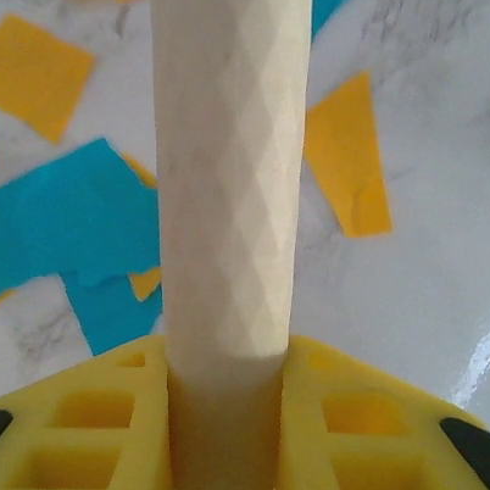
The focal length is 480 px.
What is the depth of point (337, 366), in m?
0.082
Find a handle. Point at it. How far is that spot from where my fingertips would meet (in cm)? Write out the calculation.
Where the fingertips would meet: pixel (226, 364), depth ~ 9.5 cm
Handle: pixel (229, 170), depth ~ 6.7 cm
Ahead = object depth - fingertip depth = 6.7 - 9.5 = -2.8 cm
Right of the fingertips ~ 0.0 cm
Down from the fingertips ~ -3.6 cm
Total distance = sqrt(ahead**2 + right**2 + down**2) = sqrt((-2.8)**2 + 0.0**2 + (-3.6)**2) = 4.6 cm
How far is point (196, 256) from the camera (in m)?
0.071
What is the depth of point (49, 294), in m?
0.198
